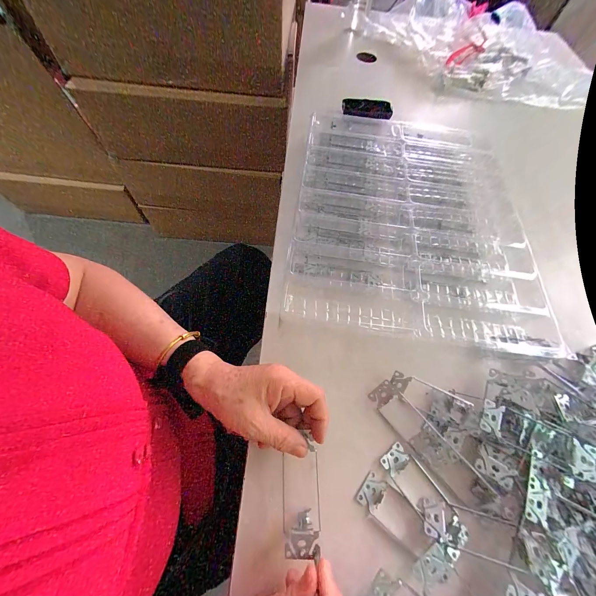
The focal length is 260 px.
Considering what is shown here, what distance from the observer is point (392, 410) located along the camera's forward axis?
314 millimetres

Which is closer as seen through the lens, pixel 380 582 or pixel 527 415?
pixel 380 582

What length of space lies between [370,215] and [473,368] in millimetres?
265

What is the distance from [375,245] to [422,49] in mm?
696

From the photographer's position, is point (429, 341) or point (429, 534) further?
point (429, 341)

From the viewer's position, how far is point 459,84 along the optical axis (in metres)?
0.637

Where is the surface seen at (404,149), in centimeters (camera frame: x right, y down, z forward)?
(18.9, -26.4, 45.6)

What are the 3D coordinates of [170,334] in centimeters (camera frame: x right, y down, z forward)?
(-14.8, 4.2, 29.8)

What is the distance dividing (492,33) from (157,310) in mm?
1139

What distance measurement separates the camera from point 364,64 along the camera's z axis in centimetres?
71.1

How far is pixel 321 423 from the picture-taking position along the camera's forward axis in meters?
0.260

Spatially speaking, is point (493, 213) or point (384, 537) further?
point (493, 213)

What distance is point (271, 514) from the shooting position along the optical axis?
0.266 meters

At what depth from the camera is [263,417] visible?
24.9 centimetres

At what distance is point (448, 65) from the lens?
2.150 ft

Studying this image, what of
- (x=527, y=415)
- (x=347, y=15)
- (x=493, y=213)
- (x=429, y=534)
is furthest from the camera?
(x=347, y=15)

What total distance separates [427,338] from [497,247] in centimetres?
17.9

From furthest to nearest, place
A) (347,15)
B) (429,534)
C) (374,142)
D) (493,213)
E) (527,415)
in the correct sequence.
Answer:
(347,15) > (374,142) > (493,213) > (527,415) > (429,534)

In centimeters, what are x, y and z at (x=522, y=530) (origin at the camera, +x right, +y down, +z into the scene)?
(21.9, 22.6, 25.1)

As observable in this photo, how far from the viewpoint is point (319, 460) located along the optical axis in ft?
0.945

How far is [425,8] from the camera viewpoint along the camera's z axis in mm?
728

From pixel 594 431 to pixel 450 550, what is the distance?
0.666ft

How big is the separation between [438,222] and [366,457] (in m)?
0.359
